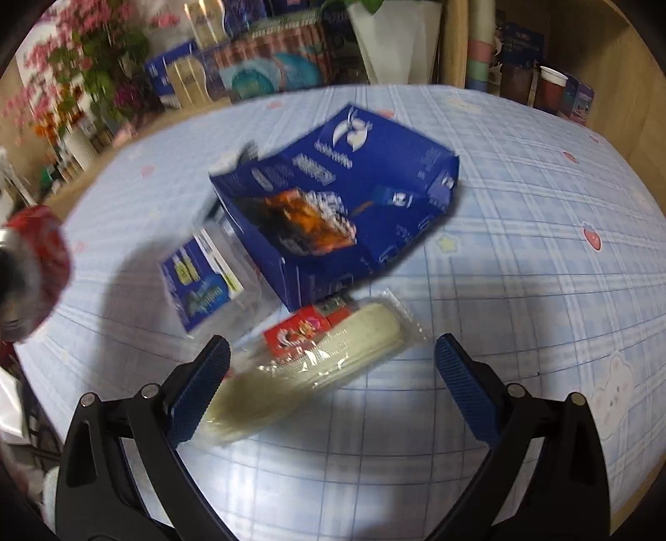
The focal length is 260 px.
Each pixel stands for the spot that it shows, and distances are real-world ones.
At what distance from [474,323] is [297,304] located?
9.9 centimetres

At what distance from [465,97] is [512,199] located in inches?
10.19

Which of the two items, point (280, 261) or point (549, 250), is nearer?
point (280, 261)

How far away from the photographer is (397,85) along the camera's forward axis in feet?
1.112

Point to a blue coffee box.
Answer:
(337, 208)

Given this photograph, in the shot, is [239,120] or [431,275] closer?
[431,275]

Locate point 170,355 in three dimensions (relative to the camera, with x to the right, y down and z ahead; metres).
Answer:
(-0.107, 0.058, 0.137)

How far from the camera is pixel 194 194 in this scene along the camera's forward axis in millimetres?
230

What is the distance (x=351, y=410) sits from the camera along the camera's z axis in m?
0.111

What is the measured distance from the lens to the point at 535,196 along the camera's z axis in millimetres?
172

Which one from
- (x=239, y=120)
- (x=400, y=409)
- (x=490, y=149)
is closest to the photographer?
(x=400, y=409)

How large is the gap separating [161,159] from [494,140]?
46.4 cm

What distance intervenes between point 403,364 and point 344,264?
0.060 meters

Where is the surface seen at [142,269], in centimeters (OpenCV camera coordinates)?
(-17.0, 0.2, 18.4)

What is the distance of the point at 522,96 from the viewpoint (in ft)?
1.090

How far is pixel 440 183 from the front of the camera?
15.2 cm

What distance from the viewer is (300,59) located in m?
0.326

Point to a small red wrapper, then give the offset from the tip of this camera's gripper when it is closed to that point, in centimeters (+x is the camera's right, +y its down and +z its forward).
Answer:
(304,335), offset (-1.5, -0.3, -0.6)

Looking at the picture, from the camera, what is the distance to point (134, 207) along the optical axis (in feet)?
0.810

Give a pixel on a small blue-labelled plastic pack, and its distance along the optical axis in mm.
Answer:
(204, 287), 129 mm
